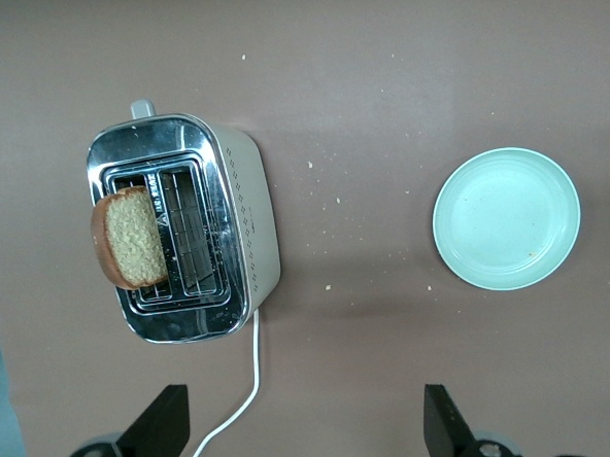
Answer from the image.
how far till the fingertips are even with the slice
(Unit: cm) 25.1 centimeters
how far till the fingertips are even with the toaster
(Unit: cm) 28.6 centimeters
The toaster sideways from the fingers: how far? (Unit: cm) left by 15.7 centimeters
For alignment with the slice, what lateral step should the arm take? (Unit: cm) left by 20.1 centimeters
Based on the hand-eye camera, up or down to aim at the slice? up
